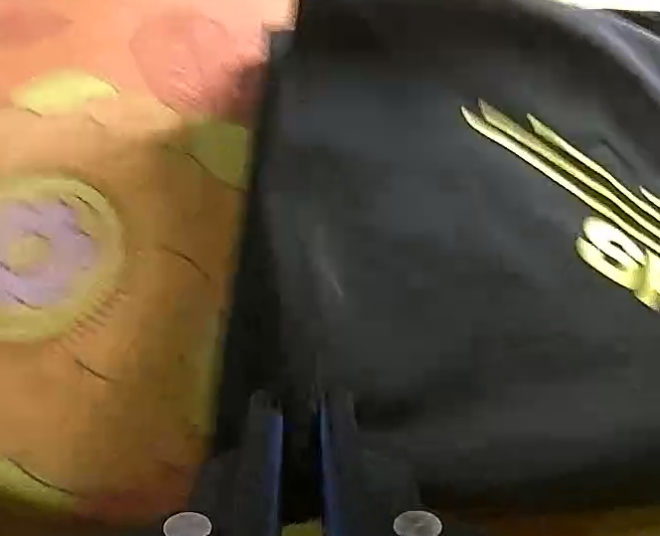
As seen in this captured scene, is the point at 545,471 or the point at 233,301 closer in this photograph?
the point at 545,471

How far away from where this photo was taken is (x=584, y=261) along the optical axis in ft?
0.591

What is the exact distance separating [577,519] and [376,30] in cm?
16.5

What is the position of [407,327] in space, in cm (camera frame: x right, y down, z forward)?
(2.0, 1.5, 15.5)

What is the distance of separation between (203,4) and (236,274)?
162 mm

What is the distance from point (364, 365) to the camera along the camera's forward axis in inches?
5.73

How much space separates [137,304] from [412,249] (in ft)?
0.253

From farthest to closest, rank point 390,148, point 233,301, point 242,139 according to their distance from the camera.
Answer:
point 242,139
point 390,148
point 233,301

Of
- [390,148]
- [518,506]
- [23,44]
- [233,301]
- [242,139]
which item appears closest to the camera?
[518,506]

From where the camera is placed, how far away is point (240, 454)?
9.8 cm

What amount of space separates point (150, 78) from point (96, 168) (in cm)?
5.3

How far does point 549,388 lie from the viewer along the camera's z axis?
0.497ft

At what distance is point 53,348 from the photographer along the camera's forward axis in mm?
150

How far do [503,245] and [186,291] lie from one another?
92mm

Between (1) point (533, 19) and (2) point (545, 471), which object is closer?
(2) point (545, 471)

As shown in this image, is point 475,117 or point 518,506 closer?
point 518,506

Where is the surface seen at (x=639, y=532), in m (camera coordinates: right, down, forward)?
(0.083, 0.071, 0.138)

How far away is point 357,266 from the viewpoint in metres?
0.163

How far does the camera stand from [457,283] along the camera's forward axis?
0.541 ft

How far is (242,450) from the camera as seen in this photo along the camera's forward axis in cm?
9.9

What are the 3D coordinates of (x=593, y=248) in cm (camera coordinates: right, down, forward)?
(8.5, -0.6, 18.4)

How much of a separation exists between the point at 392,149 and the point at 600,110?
0.093m

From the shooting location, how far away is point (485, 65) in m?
0.205
